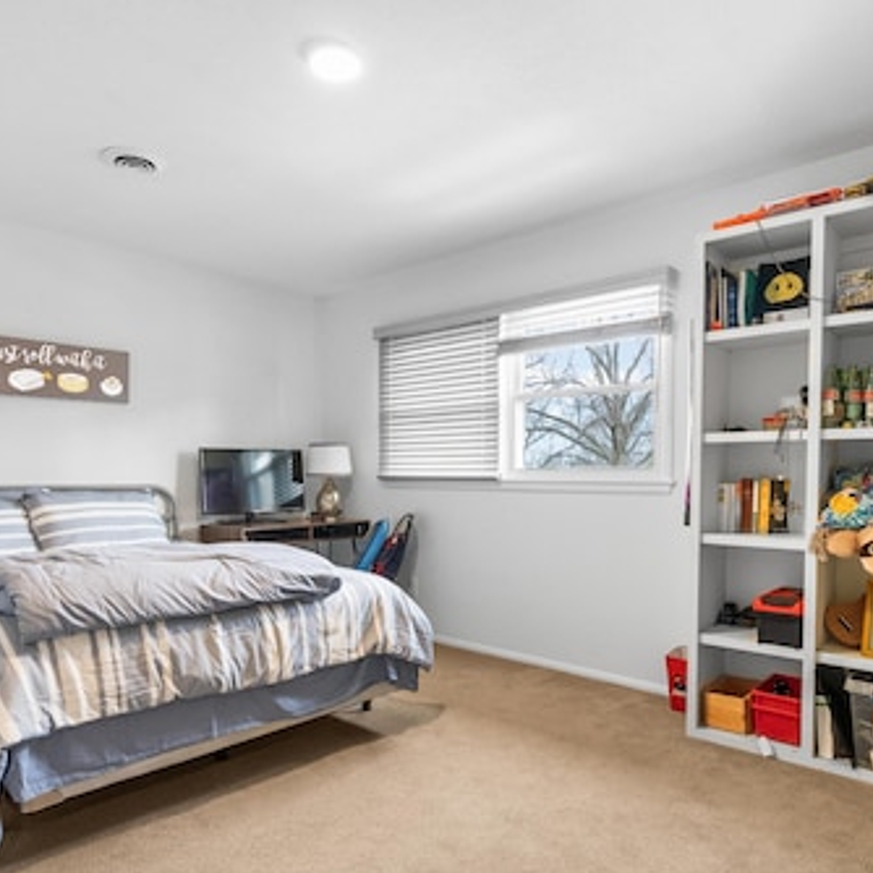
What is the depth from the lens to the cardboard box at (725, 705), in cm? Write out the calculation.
Edges: (728, 675), (728, 732)
Physical span across the view ≈ 22.4 cm
Span in the image = 732 - 675 = 57 px
Focal length ≈ 740 px
Distance = focal length · physical span / span in the image = 740 · 22.4 / 57 = 290.8 cm
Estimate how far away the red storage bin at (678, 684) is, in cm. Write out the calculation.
Edges: (676, 646), (676, 712)
Physical span across the view ≈ 28.4 cm
Span in the image = 712 - 646 = 66 px
Distance = focal length · physical span / span in the image = 740 · 28.4 / 66 = 318.4 cm
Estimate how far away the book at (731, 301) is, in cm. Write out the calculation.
Edges: (730, 271), (729, 327)
Physical span across the view ≈ 22.4 cm
Span in the image = √((730 - 729)² + (327 - 271)²) = 56 px
Distance = focal length · physical span / span in the image = 740 · 22.4 / 56 = 296.0 cm
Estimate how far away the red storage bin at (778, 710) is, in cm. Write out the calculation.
Edges: (775, 673), (776, 743)
Physical span across the view ≈ 26.3 cm
Span in the image = √((776 - 775)² + (743 - 673)²) = 70 px
Distance = focal length · physical span / span in the image = 740 · 26.3 / 70 = 278.0 cm
